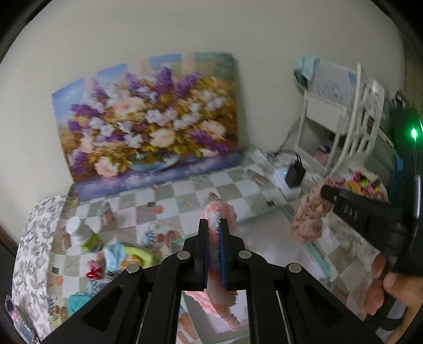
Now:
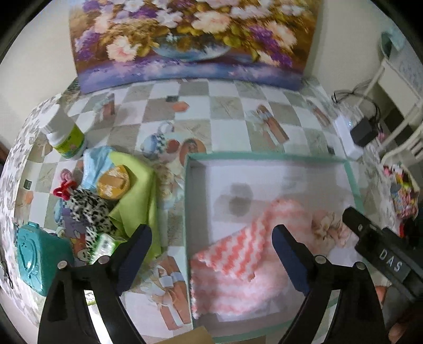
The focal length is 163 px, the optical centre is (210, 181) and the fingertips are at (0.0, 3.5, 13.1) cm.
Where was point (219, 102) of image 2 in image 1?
[182, 200]
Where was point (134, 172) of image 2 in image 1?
[141, 257]
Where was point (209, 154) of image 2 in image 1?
[183, 238]
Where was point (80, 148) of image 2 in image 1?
[98, 245]
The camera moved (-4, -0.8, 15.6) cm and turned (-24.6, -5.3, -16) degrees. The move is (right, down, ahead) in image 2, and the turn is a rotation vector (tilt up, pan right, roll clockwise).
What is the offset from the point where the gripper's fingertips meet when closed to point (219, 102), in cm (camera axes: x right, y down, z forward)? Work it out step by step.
Match in image 1: (182, 200)
Lens distortion: too large to triangulate
Depth ≈ 29.0 cm
Right of the camera ≈ 1.7 cm
Down from the camera ≈ -15.5 cm
From the fingertips = (right, down, depth) - fingertips = (1.7, -15.5, 29.0) - (0.0, 3.5, 13.1) = (1.7, -19.0, 15.9) cm
Is that point where the fingertips would close? no
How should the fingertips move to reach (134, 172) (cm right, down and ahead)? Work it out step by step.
Match in image 1: (141, 257)
Lens distortion: too large to triangulate
Depth ≈ 20.2 cm
Right of the camera ≈ -10.3 cm
Down from the camera ≈ -1.3 cm
From the fingertips = (right, down, depth) - fingertips = (-10.3, -1.3, 20.2) - (0.0, 3.5, 13.1) = (-10.3, -4.8, 7.1) cm
Is that point where the fingertips would close? no
